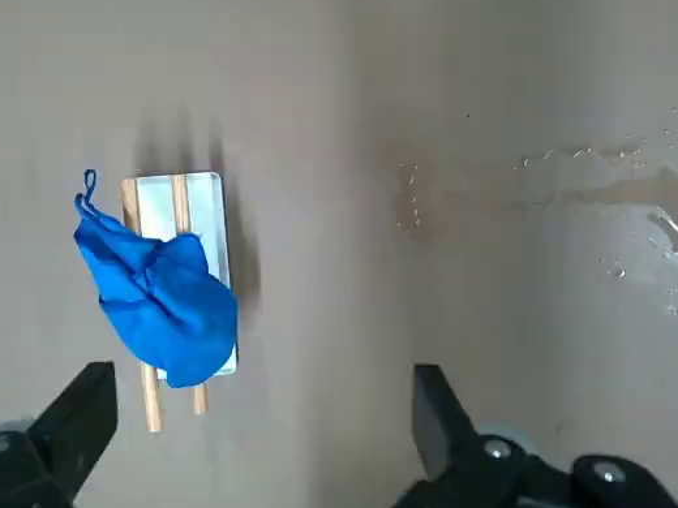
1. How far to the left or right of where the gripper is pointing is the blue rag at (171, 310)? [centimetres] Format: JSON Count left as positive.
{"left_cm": 10.4}
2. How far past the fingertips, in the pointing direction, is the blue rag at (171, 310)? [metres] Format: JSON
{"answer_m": 0.278}
